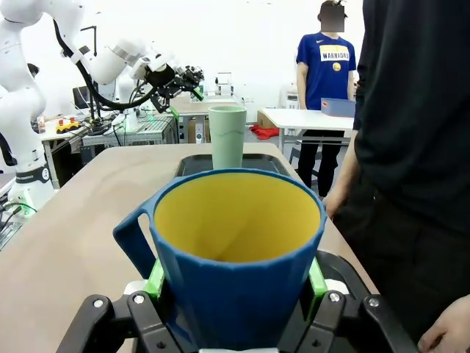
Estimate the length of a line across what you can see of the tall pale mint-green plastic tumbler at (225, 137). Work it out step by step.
Physical size ≈ 7.2 cm
Edges: (211, 137), (243, 137)
Size in pixels = 243 - 211 = 32 px
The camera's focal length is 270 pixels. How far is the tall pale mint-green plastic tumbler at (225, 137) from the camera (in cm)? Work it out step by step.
Depth = focal length · physical size / size in pixels = 270 · 7.2 / 32 = 60.8 cm
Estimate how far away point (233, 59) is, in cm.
404.2
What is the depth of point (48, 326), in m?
0.224
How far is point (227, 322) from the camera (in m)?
0.094
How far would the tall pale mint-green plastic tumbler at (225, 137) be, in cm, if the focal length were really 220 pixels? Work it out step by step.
Depth = focal length · physical size / size in pixels = 220 · 7.2 / 32 = 49.5 cm
